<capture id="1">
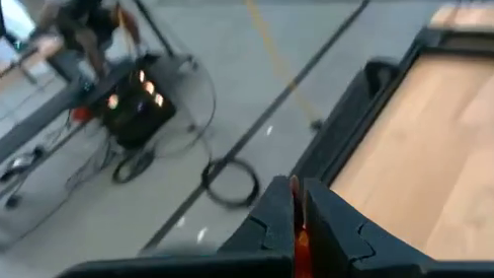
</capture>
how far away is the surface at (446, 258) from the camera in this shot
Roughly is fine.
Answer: 40 cm
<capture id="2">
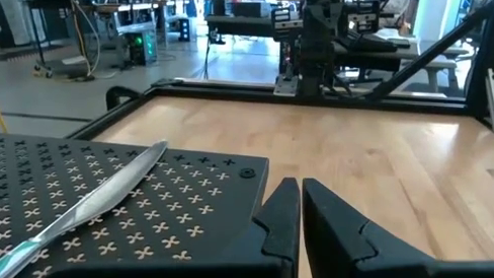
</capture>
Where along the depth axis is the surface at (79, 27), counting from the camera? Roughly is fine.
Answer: 436 cm
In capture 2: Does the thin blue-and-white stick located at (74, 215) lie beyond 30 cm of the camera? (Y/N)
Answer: N
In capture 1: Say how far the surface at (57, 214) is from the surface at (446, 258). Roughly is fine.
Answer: 248 cm
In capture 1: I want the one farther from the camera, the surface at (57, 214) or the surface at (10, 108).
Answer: The surface at (10, 108)
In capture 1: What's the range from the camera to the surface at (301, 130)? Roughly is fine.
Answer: 187 cm
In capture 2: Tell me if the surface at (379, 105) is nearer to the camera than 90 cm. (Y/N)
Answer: Y
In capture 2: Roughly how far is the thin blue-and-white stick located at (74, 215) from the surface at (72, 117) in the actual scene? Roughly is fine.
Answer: 321 cm
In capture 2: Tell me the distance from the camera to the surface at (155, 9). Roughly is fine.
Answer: 558 cm
